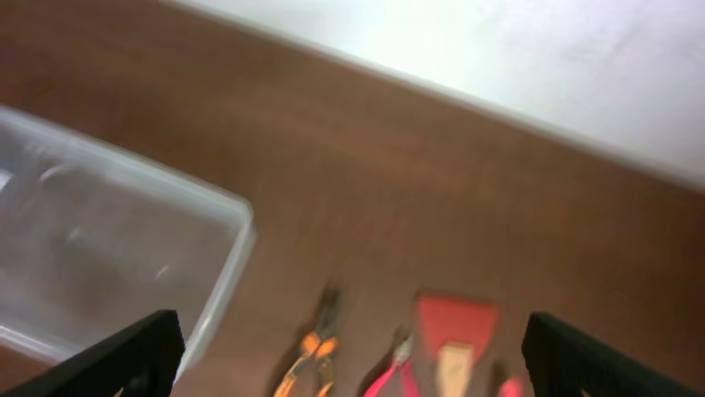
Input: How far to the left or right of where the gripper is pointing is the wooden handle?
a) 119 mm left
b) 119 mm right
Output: b
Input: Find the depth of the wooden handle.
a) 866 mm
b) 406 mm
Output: b
